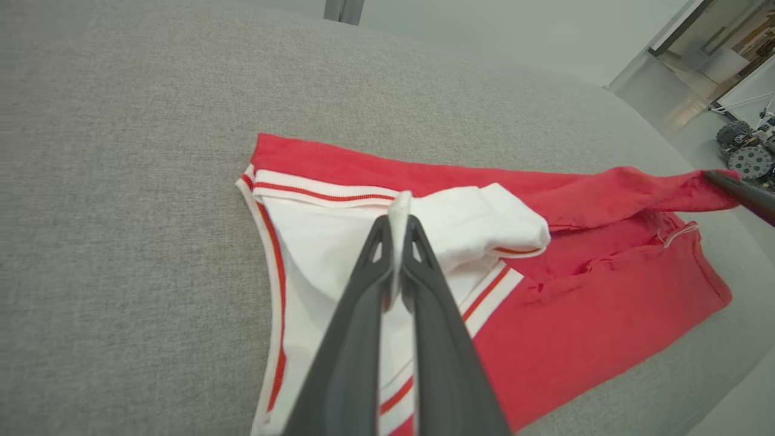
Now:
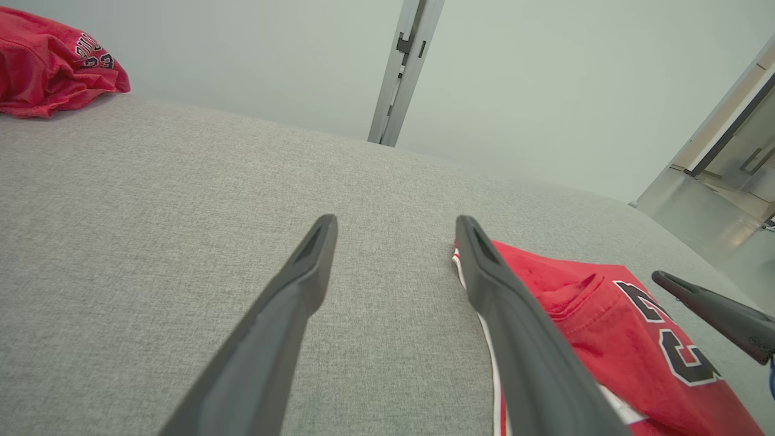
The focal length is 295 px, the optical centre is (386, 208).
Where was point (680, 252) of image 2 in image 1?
[657, 142]
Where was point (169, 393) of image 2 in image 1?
[157, 390]
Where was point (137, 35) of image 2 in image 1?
out of view
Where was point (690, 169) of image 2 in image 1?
[654, 49]
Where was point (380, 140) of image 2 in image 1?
[340, 16]
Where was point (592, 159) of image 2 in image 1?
[575, 38]
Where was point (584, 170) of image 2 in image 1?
[565, 51]
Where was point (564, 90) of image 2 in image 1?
out of view
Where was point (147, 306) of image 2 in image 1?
[91, 288]
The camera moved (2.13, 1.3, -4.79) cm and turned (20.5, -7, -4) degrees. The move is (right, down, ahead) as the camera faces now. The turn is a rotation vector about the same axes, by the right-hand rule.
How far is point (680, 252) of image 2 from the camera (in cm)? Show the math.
Match in image 1: (657, 142)
Lens distortion: too large to triangulate
Depth ≈ 47.1 cm
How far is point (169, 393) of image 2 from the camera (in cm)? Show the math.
Match in image 1: (157, 390)
Lens distortion: too large to triangulate
Depth ≈ 14.1 cm
